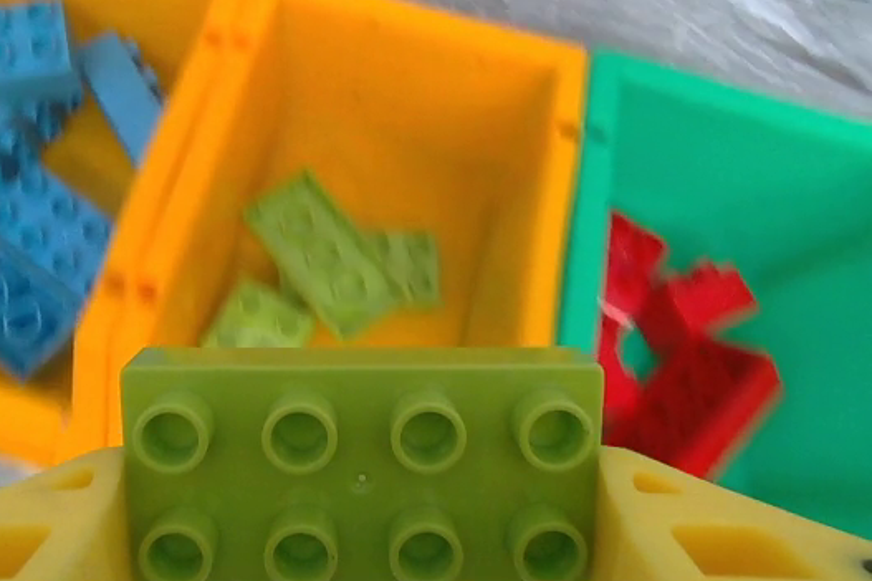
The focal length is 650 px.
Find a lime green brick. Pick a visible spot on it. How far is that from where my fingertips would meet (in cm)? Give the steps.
Where the fingertips would meet: pixel (359, 493), depth ~ 9.3 cm
Lime green brick: pixel (363, 469), depth ~ 8.2 cm
Ahead = object depth - fingertip depth = 8.2 - 9.3 = -1.1 cm
Right of the fingertips ~ 0.0 cm
Down from the fingertips ~ -0.7 cm
Distance = sqrt(ahead**2 + right**2 + down**2) = sqrt((-1.1)**2 + 0.0**2 + (-0.7)**2) = 1.3 cm
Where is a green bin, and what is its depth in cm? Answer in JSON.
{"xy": [757, 168], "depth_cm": 23.9}
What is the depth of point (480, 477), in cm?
8.1
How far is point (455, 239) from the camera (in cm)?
27.8
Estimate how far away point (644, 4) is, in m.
0.336
